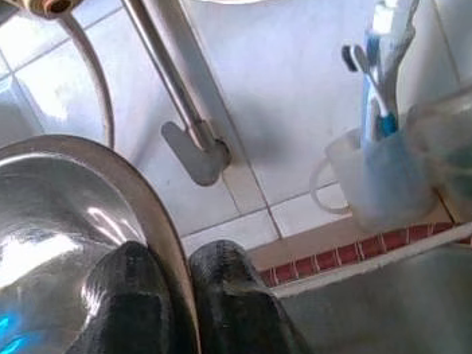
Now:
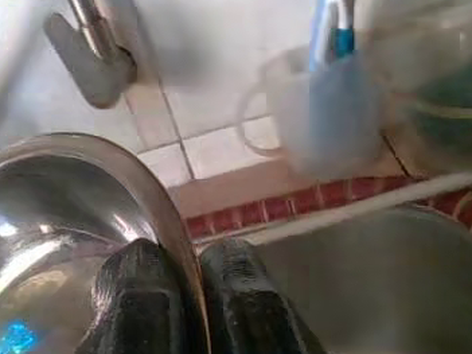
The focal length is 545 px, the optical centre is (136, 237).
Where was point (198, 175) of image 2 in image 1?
[284, 234]
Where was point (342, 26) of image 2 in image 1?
[383, 114]
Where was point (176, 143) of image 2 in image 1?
[265, 209]
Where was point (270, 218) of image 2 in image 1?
[343, 262]
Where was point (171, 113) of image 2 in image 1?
[259, 186]
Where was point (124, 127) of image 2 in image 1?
[223, 198]
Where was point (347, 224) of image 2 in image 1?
[405, 263]
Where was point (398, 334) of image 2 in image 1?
out of view
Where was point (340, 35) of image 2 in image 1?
[384, 120]
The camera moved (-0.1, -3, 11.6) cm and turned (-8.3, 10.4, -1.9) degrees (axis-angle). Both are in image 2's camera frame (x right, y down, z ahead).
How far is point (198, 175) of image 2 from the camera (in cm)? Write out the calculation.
In image 1: (284, 234)
Lens distortion: small
Without the rotation = (284, 234) rotated by (8.3, -10.4, 1.9) degrees = (184, 159)
Disparity in y = 159 - 175 = -16 px
Pixels from centre = 159 - 237 = -78 px
Depth = (focal length * move down - pixels from centre * move ahead) / disparity = (545 * (-3) - (-78) * 11.6) / (-16) = (-1635 - (-904.8)) / (-16) = -730.2 / (-16) = 45.6 cm
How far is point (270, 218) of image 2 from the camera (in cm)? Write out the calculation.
In image 1: (343, 262)
Lens distortion: small
Without the rotation = (343, 262) rotated by (8.3, -10.4, 1.9) degrees = (237, 188)
Disparity in x = 237 - 270 = -33 px
Pixels from centre = 237 - 136 = 101 px
Depth = (focal length * move right - pixels from centre * move ahead) / disparity = (545 * (-0.1) - 101 * 11.6) / (-33) = (-54.5 - 1171.6) / (-33) = -1226.1 / (-33) = 37.2 cm
